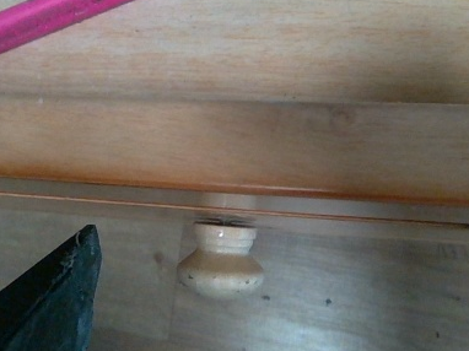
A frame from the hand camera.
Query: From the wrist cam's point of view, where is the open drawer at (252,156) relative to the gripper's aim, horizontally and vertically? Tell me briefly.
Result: It needs 0.8 cm left and 2.8 cm up.
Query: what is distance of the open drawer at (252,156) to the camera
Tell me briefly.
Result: The depth is 7.6 cm.
